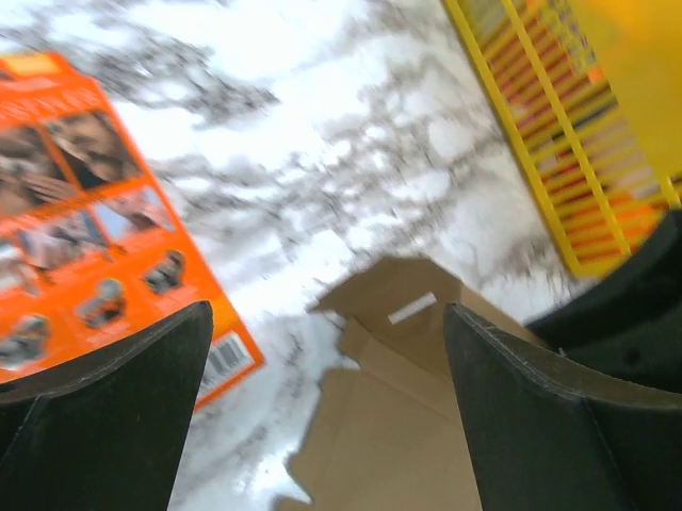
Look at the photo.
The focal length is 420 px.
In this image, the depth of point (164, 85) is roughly 26.1 centimetres.
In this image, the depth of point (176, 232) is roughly 21.3 centimetres.
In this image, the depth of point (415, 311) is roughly 24.3 centimetres.
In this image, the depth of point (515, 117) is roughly 42.1 centimetres.
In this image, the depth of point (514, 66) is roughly 40.8 centimetres.
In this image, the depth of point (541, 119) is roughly 39.9 centimetres.
